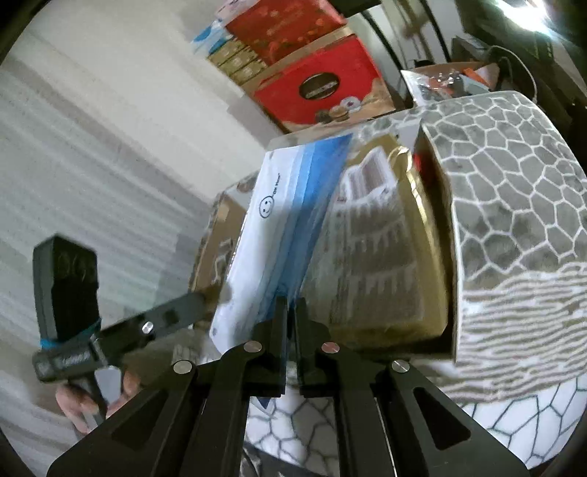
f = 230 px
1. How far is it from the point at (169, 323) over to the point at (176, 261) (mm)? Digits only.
478
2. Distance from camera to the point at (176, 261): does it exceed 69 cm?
Nope.
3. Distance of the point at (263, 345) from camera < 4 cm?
Nope.
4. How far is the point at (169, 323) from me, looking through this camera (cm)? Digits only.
12.3
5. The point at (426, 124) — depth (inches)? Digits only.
8.2
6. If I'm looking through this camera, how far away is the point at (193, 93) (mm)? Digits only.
426
